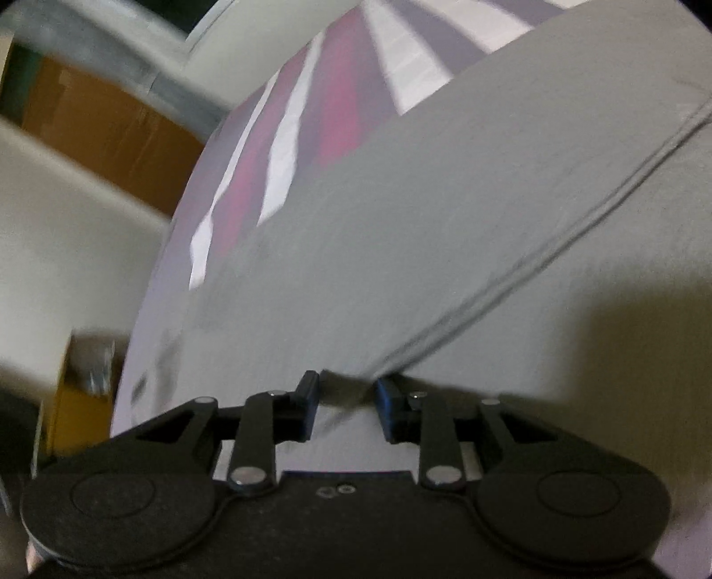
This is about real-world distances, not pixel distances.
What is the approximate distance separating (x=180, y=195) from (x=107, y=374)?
1.395m

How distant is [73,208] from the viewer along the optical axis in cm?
173.0

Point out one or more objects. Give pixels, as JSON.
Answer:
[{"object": "pants", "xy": [445, 223]}]

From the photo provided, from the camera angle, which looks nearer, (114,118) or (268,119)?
(268,119)

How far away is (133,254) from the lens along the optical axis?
6.827ft

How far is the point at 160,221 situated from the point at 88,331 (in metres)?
1.129

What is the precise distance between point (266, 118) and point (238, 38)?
4.330 feet

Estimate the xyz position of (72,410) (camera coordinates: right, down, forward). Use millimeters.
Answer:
(-1365, 521, 1147)

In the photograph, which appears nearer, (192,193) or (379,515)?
(379,515)

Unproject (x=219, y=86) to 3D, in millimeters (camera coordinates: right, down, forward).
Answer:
(-766, -1291, 1538)

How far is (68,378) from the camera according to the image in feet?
4.401

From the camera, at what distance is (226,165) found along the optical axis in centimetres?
66.3

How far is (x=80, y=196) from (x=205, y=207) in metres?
2.192

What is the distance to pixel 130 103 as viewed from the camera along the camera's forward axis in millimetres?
1477

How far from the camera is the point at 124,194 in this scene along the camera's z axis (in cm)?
208.7

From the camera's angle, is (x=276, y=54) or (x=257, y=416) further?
(x=276, y=54)

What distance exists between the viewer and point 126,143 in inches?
67.51

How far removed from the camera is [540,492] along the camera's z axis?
47 mm
